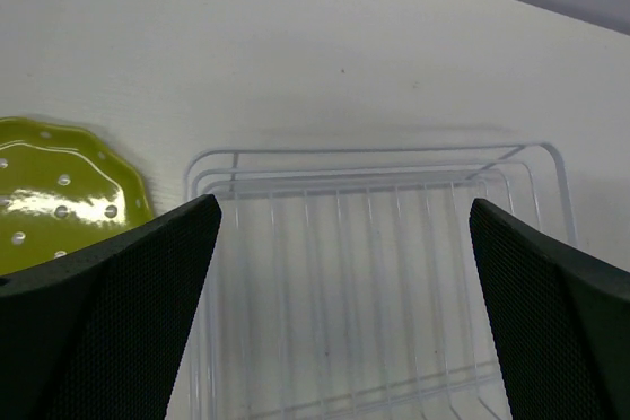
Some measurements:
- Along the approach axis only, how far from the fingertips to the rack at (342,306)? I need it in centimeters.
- Close to 6.5cm.
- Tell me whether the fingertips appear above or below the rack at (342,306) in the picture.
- In the picture, the fingertips are above the rack at (342,306).
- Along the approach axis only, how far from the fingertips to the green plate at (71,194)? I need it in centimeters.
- Close to 10.6cm.
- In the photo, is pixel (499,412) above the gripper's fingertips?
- No.
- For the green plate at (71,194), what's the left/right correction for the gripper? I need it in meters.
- I'd say 0.219m left.
